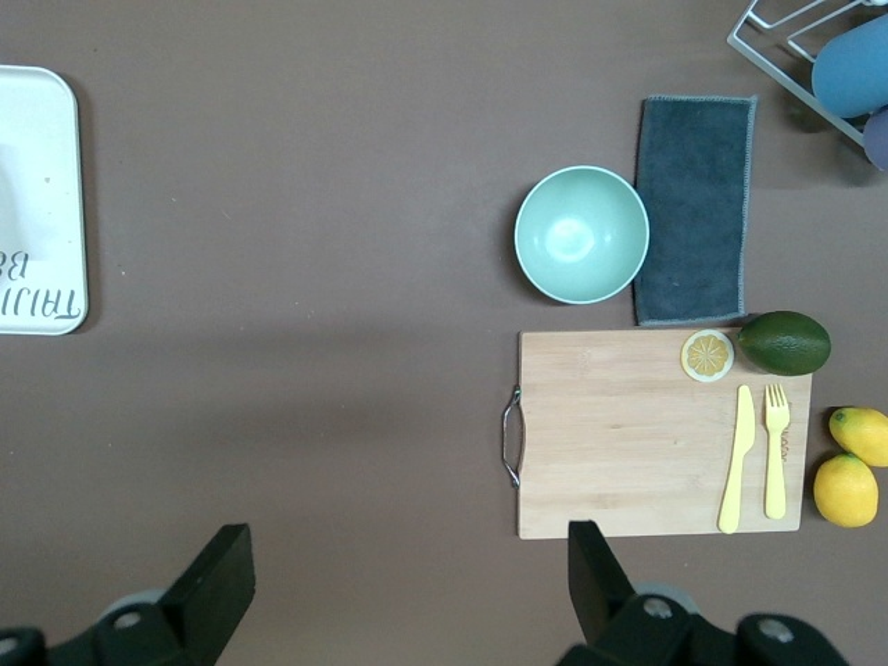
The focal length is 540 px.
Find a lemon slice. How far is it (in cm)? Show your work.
Position in the image: (708, 353)
Edge pixels: (707, 329), (707, 382)
Size in the image = 382 − 329 = 53 px
Actual size ≈ 5.8 cm
Depth = focal length × actual size ÷ size in the image = 540 × 5.8 ÷ 53 = 59.1 cm
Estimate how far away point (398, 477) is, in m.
0.60
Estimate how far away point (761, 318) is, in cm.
54.4
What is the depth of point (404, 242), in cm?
56.8
